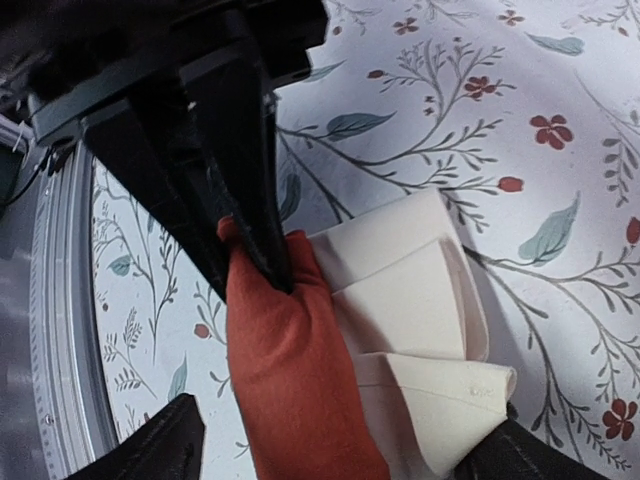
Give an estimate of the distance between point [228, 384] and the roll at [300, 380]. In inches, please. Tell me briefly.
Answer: Approximately 2.7 inches.
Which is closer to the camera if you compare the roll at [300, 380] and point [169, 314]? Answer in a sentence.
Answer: That would be the roll at [300, 380].
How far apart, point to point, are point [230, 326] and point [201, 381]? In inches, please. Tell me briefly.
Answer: Looks like 2.6 inches.
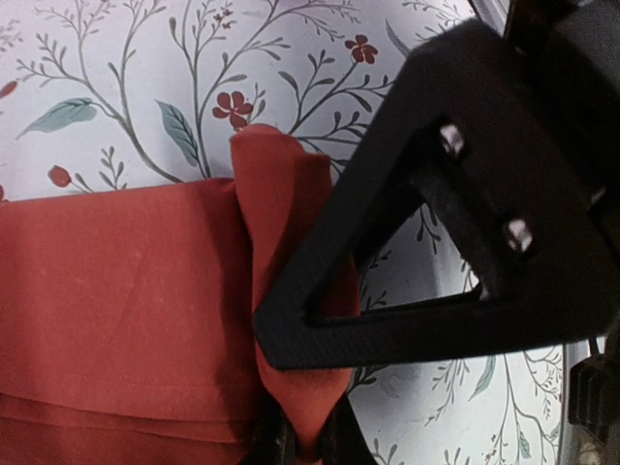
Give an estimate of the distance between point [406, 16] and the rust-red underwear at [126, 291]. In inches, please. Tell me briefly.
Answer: Approximately 7.7 inches.
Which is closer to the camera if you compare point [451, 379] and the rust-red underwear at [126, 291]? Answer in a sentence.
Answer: That would be the rust-red underwear at [126, 291].
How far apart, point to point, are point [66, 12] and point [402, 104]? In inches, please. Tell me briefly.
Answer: Looks like 5.7 inches.
